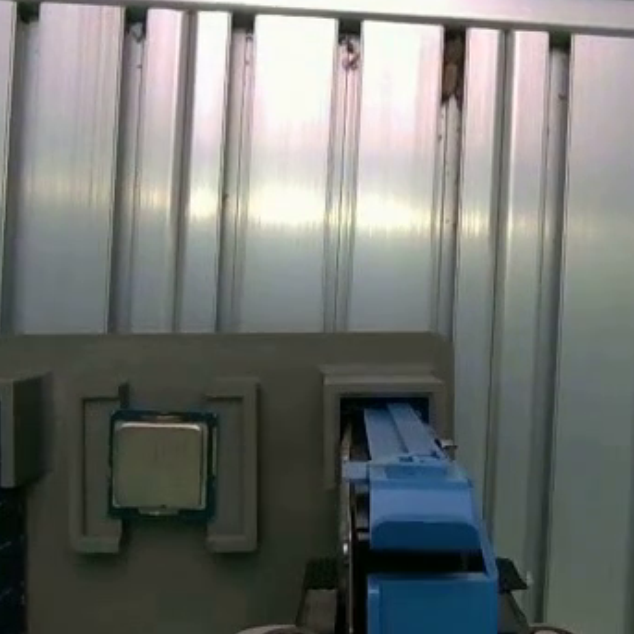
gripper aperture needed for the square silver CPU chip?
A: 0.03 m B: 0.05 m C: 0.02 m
A: 0.03 m
